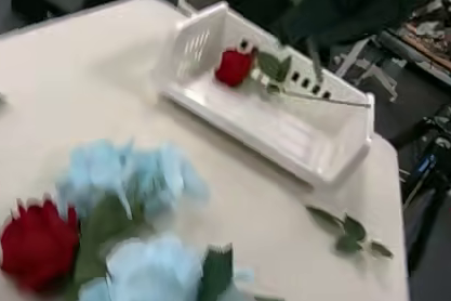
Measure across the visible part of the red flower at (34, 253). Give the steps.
True span ≈ 7.8 cm
Edge pixels: (23, 289), (52, 201)
Span in pixels = sqrt((52 - 23)^2 + (289 - 201)^2) = 93 px
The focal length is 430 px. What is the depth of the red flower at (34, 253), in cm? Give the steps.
Distance from the camera = focal length * true span / span in pixels = 430 * 7.8 / 93 = 36.1 cm
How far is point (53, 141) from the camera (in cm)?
53.0
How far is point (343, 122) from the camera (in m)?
0.873
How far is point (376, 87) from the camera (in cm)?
394.9
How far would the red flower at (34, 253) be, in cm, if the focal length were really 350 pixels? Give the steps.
Distance from the camera = focal length * true span / span in pixels = 350 * 7.8 / 93 = 29.4 cm
